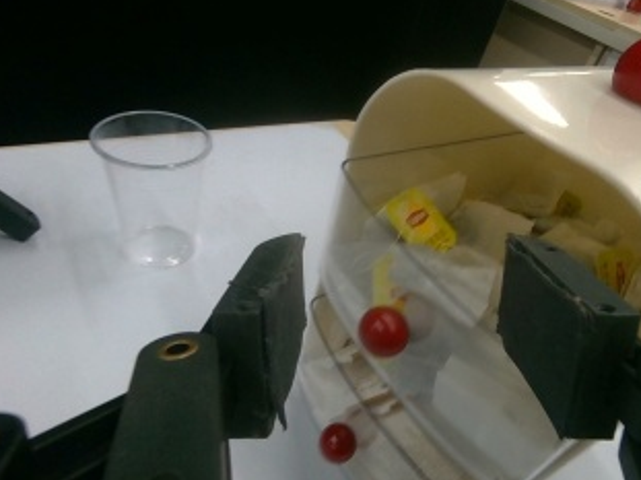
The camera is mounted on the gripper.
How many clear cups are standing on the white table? Just one
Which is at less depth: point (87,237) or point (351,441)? point (351,441)
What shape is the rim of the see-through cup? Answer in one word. Round
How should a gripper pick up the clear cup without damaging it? Grip it gently by its sides, since thin plastic is easily crushed.
